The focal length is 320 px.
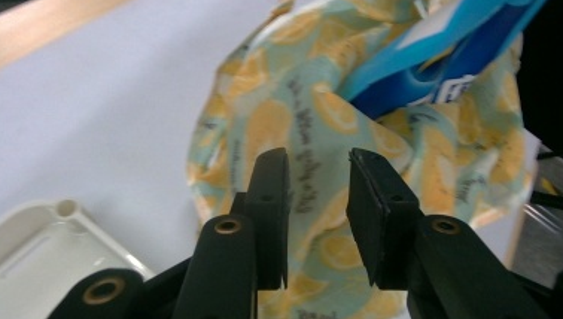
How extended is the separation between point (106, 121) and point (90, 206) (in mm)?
80

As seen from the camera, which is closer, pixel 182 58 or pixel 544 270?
pixel 182 58

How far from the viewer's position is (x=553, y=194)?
1383mm

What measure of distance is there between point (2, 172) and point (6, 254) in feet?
0.225

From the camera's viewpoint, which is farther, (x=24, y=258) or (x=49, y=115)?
(x=49, y=115)

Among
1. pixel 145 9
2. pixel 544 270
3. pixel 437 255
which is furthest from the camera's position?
pixel 544 270

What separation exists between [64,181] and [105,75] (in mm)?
111

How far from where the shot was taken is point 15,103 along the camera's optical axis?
11.18 inches

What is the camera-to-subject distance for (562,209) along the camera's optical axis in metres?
1.268

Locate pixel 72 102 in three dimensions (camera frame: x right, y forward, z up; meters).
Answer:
(-0.191, 0.297, 0.052)

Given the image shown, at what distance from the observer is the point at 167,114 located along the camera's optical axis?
31.5cm

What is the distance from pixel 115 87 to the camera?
1.027 feet

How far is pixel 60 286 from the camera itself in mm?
237

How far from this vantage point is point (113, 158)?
285 millimetres

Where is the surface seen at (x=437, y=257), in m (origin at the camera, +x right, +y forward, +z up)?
(0.030, 0.062, -0.019)

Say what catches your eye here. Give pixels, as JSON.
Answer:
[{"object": "blue packet", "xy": [449, 58]}]

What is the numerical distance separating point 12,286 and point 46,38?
0.239m

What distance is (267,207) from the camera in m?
0.075
